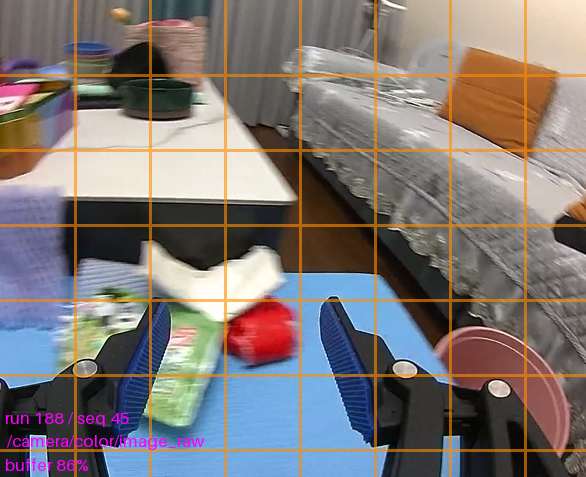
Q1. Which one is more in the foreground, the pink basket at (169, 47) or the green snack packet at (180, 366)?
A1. In the depth comparison of the pink basket at (169, 47) and the green snack packet at (180, 366), the closer one is the green snack packet.

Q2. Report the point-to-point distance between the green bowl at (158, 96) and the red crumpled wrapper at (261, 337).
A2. The direct distance between the green bowl at (158, 96) and the red crumpled wrapper at (261, 337) works out to 43.9 cm.

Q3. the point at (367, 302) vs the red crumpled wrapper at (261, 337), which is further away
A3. Ranking the point at (367, 302) and the red crumpled wrapper at (261, 337) by depth, the farther comes out as the point at (367, 302).

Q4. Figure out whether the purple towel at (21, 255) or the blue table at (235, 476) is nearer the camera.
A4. Between the blue table at (235, 476) and the purple towel at (21, 255), the one closer to the camera is the blue table.

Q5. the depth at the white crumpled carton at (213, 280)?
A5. Relative to the camera, the white crumpled carton at (213, 280) sits at a depth of 31.8 cm.

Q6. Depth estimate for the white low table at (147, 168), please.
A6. From where the picture was taken, the white low table at (147, 168) is about 34.8 cm away.

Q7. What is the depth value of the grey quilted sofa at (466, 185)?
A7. In this image, the depth of the grey quilted sofa at (466, 185) is roughly 70.8 cm.

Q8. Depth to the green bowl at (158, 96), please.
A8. The distance from the camera to the green bowl at (158, 96) is 50.4 cm.

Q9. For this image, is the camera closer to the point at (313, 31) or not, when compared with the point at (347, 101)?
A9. No.

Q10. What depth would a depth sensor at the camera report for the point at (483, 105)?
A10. From the lens, the point at (483, 105) is about 116.7 cm away.

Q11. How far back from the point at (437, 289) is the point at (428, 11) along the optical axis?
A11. The point at (428, 11) is more remote from the camera than the point at (437, 289) by 88.5 cm.

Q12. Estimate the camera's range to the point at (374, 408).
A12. The camera's distance to the point at (374, 408) comes out to 6.9 cm.

